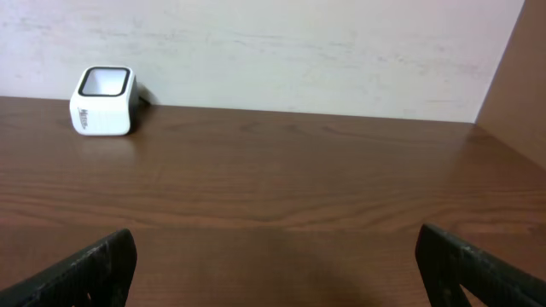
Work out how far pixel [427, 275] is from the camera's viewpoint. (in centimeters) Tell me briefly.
From the lens, pixel [427, 275] is about 8.9 cm away.

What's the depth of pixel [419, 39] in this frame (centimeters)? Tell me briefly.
Along the camera's viewing axis, pixel [419, 39] is 56.2 cm out.

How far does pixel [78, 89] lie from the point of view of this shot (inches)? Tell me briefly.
Looking through the camera, pixel [78, 89] is about 17.8 in away.

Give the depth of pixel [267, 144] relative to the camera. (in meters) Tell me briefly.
The z-distance from the camera to pixel [267, 144] is 0.489 m.

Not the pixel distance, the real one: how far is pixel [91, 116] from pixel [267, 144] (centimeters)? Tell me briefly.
Pixel [91, 116] and pixel [267, 144] sit about 29.2 cm from each other.

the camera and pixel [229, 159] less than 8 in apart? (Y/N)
N.

